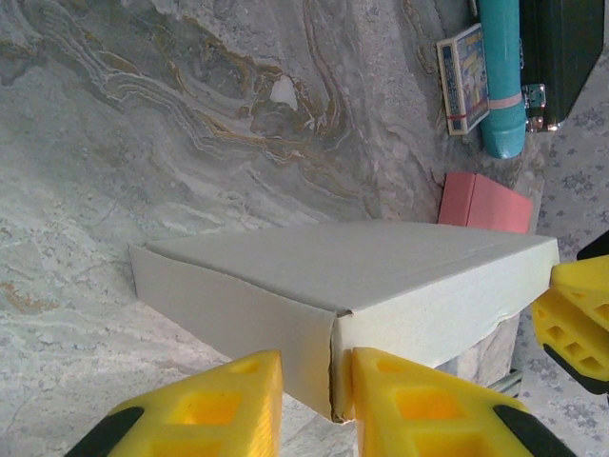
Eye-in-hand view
distance camera to pixel (174, 374):
20 cm
distance camera to the teal tube @ (502, 77):
37 cm
distance camera to pixel (338, 435):
32 cm
distance camera to the small printed packet @ (464, 67):
34 cm
distance camera to the pink block @ (484, 202):
39 cm
distance camera to pixel (463, 166):
41 cm
camera depth of pixel (271, 262):
14 cm
